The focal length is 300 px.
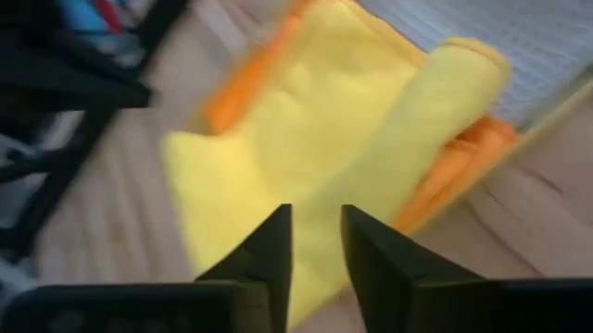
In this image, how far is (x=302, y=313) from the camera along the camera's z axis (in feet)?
0.512

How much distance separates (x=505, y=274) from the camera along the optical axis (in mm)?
172

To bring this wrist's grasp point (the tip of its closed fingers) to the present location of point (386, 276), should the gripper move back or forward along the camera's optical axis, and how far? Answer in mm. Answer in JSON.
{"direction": "back", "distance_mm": 39}

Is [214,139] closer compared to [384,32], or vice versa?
[384,32]

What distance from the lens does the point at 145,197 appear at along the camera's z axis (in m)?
0.404

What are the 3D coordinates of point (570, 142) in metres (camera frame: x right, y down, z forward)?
(0.154, -0.013, 0.167)

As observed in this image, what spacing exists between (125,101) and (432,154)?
6.74 inches

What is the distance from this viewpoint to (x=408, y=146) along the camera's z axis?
130mm

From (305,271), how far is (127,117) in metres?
0.448

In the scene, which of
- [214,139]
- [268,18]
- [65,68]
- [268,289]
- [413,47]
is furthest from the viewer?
[268,18]

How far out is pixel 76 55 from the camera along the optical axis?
0.169 meters

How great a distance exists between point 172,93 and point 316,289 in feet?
1.176

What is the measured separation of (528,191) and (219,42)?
0.354 meters

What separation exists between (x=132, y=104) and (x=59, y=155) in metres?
0.446

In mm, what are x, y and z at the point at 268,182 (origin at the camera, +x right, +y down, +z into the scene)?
(-19, 12, 219)

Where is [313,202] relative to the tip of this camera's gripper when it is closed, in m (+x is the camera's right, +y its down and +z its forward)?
(0.000, 0.001, 0.057)

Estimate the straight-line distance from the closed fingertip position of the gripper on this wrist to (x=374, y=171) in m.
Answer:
0.042

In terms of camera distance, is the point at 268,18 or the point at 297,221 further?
the point at 268,18

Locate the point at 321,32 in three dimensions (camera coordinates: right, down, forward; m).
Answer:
(0.019, -0.092, 0.207)

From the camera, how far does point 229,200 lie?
207 mm

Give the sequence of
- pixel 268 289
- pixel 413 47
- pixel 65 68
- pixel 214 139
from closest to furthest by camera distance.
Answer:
1. pixel 268 289
2. pixel 65 68
3. pixel 413 47
4. pixel 214 139

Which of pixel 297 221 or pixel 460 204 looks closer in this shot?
pixel 297 221

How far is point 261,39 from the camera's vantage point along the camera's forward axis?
1.094 ft

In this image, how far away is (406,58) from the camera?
18.9 centimetres

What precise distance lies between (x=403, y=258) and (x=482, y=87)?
9.0cm

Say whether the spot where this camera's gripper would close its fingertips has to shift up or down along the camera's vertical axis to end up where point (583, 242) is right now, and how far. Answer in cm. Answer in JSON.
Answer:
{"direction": "down", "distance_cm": 2.2}

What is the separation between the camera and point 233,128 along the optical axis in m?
0.242
